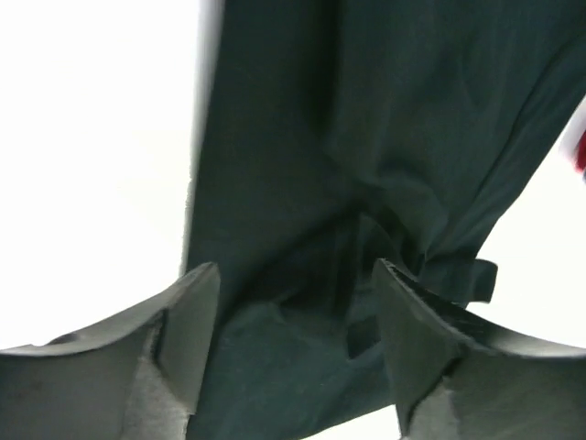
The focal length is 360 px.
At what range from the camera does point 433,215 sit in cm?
26.2

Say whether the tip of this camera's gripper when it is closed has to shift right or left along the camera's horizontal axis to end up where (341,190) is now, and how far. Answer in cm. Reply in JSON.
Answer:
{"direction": "right", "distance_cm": 2.8}

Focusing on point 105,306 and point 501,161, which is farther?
point 501,161

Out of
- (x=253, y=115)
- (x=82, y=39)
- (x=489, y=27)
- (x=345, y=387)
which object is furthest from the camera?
(x=345, y=387)

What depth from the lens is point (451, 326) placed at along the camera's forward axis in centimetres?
7.8

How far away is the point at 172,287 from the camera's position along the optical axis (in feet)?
0.360

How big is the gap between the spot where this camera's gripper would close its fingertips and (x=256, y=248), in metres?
0.061

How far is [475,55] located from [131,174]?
207 millimetres

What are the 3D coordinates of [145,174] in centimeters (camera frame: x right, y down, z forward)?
(-6.9, -2.1, 16.0)

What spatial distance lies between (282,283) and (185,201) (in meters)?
0.079

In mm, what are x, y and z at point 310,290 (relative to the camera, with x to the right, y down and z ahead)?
(8, 44, 229)

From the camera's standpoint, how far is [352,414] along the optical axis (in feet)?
1.114

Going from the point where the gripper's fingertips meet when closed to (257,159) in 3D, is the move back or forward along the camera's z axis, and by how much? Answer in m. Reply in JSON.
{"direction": "forward", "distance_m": 0.030}

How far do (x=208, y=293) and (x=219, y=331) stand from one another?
0.343 ft

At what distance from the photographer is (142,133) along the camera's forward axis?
0.151 m

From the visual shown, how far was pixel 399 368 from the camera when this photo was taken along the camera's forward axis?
105 mm

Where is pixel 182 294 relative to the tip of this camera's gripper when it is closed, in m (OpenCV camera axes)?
(-0.031, 0.002, -0.048)

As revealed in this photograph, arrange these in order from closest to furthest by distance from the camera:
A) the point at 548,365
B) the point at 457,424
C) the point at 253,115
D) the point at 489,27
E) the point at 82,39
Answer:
the point at 548,365
the point at 457,424
the point at 82,39
the point at 253,115
the point at 489,27

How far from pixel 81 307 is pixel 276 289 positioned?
0.104m

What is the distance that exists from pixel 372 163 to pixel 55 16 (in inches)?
6.26

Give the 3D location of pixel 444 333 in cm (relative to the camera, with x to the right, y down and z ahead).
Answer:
(3.0, 2.3, 7.4)

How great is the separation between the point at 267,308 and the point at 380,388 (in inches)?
7.68

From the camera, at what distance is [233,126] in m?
0.166

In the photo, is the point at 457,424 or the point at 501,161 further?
the point at 501,161

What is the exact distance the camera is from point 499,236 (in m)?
0.371

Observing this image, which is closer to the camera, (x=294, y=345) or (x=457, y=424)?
(x=457, y=424)

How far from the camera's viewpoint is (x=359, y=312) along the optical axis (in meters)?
0.267
